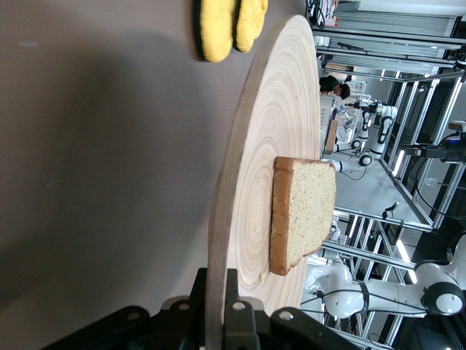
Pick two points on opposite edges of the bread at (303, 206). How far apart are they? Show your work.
Physical span ≈ 8.7 cm
Edges: (300, 258), (306, 160)
Span in the image = √((306 − 300)² + (258 − 160)²) = 98 px
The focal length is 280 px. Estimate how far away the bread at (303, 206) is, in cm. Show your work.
Distance = focal length × physical span ÷ span in the image = 280 × 8.7 ÷ 98 = 24.9 cm
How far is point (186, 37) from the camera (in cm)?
27.7
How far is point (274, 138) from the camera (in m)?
0.21
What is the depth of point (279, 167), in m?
0.22
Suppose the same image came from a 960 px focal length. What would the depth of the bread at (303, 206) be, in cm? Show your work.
Distance = focal length × physical span ÷ span in the image = 960 × 8.7 ÷ 98 = 85.2 cm
